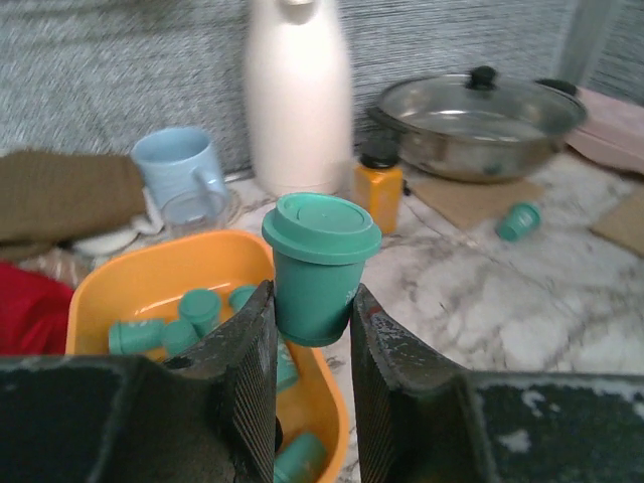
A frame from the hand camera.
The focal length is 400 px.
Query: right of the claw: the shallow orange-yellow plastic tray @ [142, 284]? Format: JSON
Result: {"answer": false}
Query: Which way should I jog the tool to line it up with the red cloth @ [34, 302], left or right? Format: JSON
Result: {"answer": "left"}
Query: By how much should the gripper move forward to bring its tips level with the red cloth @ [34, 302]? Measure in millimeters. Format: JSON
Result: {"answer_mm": 95}
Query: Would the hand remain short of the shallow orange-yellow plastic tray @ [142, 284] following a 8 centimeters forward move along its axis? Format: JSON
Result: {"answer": true}
